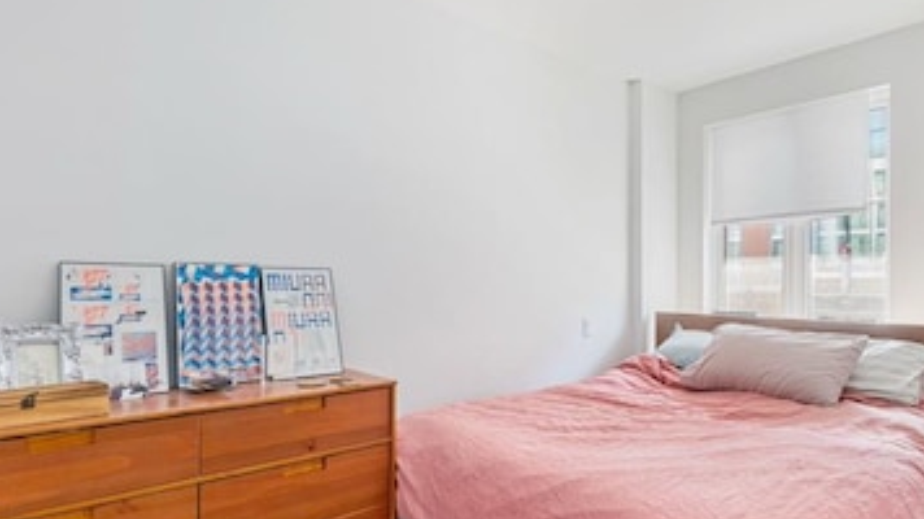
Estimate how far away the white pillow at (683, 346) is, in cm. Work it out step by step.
Edge pixels: (671, 366), (708, 330)
Real span ~ 27.9 cm
Span in the image = sqrt((708 - 671)**2 + (366 - 330)**2) = 52 px
Focal length ~ 610 px
Depth = focal length * real span / span in the image = 610 * 27.9 / 52 = 327.3 cm
